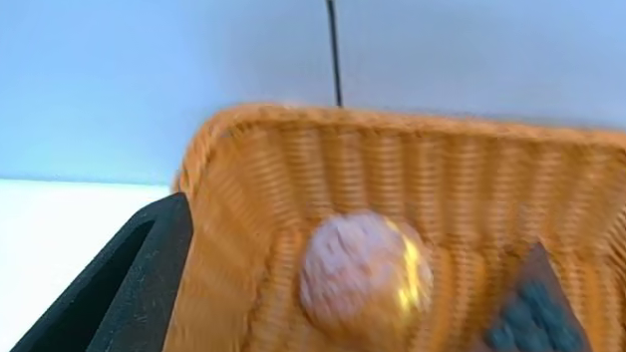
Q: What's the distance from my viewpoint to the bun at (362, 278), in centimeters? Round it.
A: 34 cm.
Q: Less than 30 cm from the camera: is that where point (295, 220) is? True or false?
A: False.
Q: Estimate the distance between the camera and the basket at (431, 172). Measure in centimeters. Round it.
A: 40 cm.
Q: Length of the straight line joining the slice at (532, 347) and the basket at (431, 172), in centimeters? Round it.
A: 13 cm.
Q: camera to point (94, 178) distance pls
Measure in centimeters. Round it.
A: 50 cm.
